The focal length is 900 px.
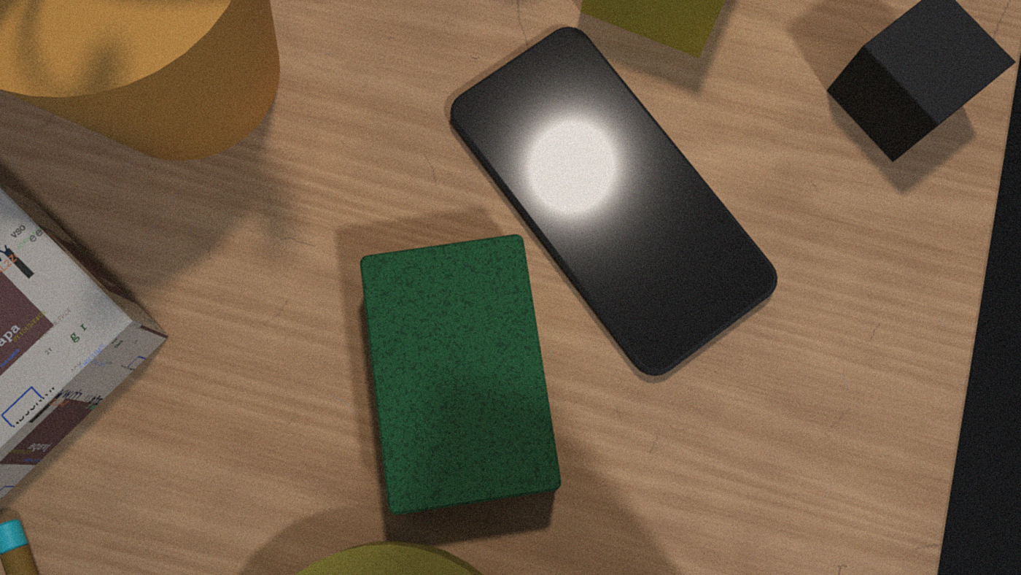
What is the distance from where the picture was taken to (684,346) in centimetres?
36.3

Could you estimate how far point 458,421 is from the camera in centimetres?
33.3

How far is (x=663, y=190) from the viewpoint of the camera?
0.38m

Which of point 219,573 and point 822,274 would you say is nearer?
point 219,573

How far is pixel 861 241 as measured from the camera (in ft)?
1.25

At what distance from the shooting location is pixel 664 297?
1.205 feet

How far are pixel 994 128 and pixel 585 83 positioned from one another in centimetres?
17.9

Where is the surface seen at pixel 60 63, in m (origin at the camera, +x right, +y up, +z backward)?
(-0.142, 0.070, -0.283)

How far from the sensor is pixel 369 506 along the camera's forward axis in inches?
14.09

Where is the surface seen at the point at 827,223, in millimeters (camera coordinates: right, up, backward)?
(135, 27, -383)

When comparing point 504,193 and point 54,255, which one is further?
point 504,193

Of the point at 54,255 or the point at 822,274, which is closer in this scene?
the point at 54,255

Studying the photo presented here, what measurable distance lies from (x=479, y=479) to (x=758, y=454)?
0.381 ft

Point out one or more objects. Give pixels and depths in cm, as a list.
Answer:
- cube (917, 74): 35.1 cm
- phone (613, 200): 37.6 cm

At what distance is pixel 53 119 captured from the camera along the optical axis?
0.39 metres

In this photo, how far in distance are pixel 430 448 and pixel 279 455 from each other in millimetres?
71

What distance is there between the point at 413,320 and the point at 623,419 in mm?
95

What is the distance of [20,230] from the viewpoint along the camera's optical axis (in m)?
0.34
